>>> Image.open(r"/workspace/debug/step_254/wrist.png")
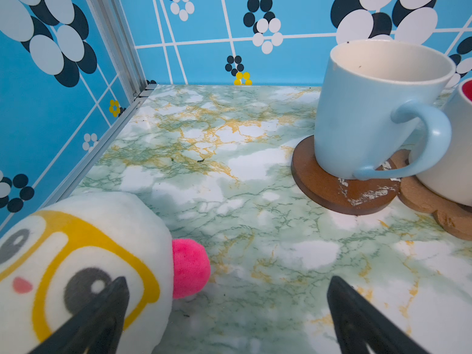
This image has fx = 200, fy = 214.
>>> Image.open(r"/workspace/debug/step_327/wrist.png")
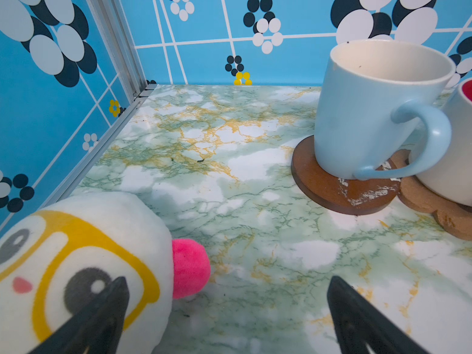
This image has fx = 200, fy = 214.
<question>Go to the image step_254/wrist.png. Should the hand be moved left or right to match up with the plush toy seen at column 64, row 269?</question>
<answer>left</answer>
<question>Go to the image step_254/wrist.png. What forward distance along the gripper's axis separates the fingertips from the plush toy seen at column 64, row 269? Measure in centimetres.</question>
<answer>1.0</answer>
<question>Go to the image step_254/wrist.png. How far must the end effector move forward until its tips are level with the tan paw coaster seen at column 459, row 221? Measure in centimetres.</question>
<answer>8.7</answer>
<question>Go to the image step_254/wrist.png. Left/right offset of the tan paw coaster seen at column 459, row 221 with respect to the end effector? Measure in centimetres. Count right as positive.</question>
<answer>21.9</answer>
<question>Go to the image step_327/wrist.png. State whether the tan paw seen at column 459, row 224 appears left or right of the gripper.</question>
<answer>right</answer>
